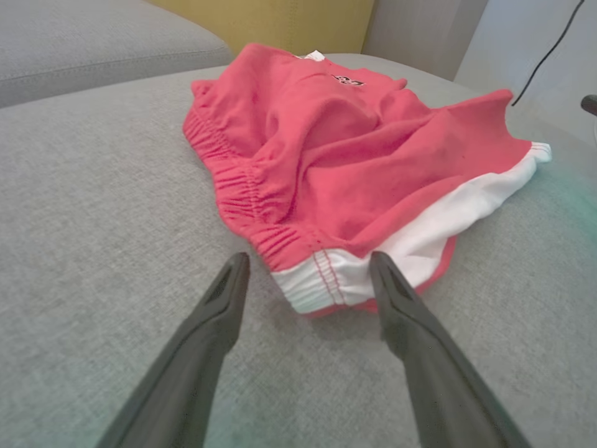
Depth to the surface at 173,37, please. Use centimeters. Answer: Looks like 51.2 cm.
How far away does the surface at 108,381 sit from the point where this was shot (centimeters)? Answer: 9.1 cm or so.
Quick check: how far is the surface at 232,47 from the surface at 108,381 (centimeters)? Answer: Around 68.1 cm.
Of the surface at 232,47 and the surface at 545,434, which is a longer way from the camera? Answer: Probably the surface at 232,47.
